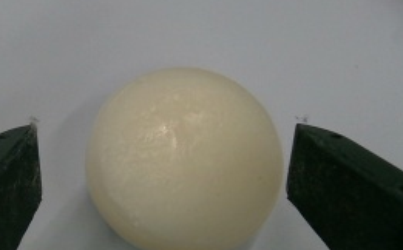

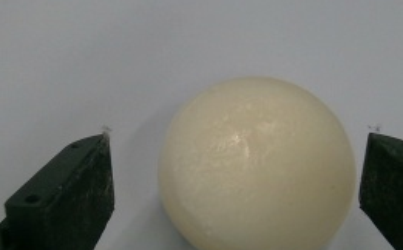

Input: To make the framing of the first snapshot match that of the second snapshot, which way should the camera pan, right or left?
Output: left
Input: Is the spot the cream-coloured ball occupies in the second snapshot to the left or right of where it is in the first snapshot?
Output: right
